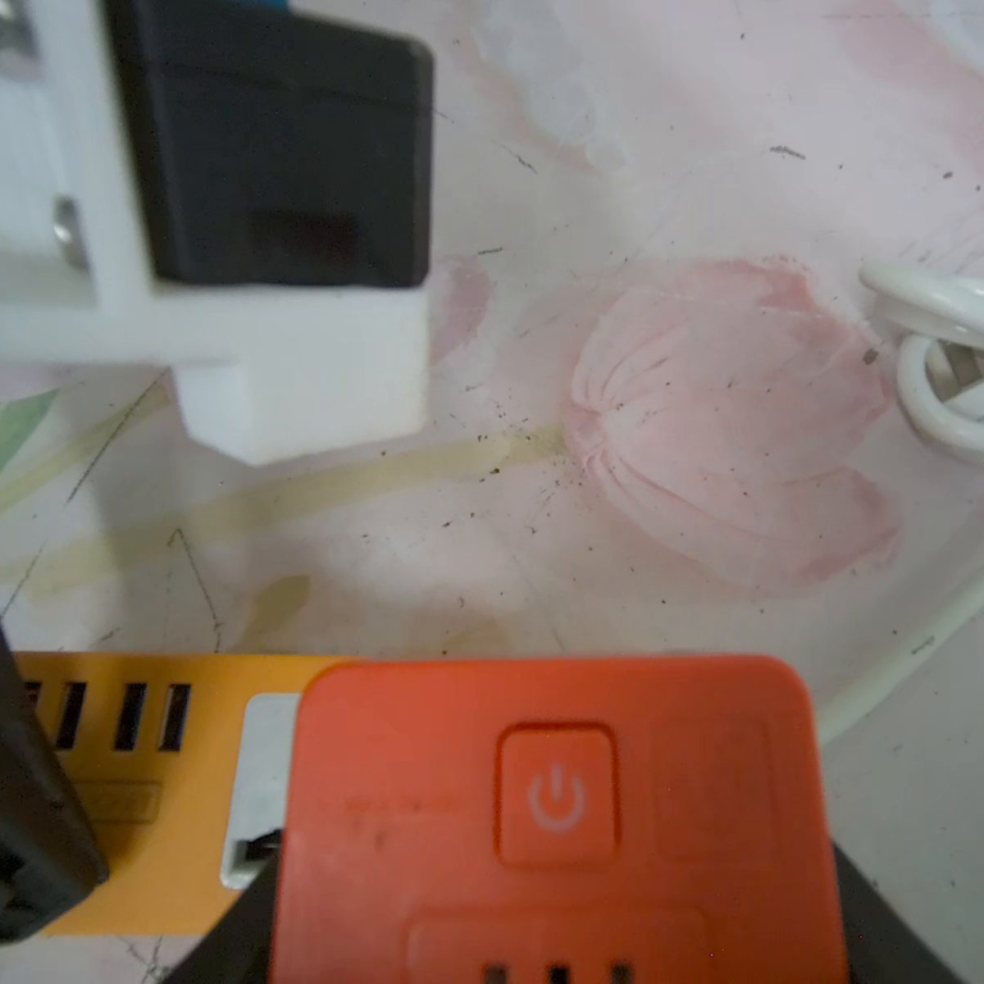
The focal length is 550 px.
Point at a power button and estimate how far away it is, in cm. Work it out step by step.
Pixel: (553, 810)
Edges: (497, 794), (617, 794)
Size in the image = 617 - 497 = 120 px
Actual size ≈ 1.2 cm
Distance from the camera = focal length · actual size / size in the image = 550 · 1.2 / 120 = 5.5 cm
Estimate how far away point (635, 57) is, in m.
0.218
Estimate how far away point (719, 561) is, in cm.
16.2
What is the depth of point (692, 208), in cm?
19.8
